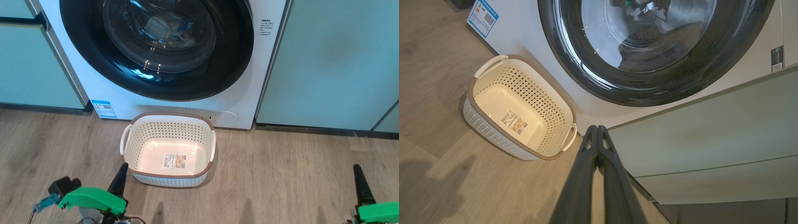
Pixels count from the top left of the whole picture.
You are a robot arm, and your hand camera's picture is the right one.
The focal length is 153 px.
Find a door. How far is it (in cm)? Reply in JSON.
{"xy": [573, 68], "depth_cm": 45.2}
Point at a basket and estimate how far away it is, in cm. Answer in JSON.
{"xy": [470, 90], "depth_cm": 31.9}
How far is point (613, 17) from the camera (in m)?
0.389
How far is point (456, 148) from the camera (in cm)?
37.1
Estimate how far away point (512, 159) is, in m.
0.470
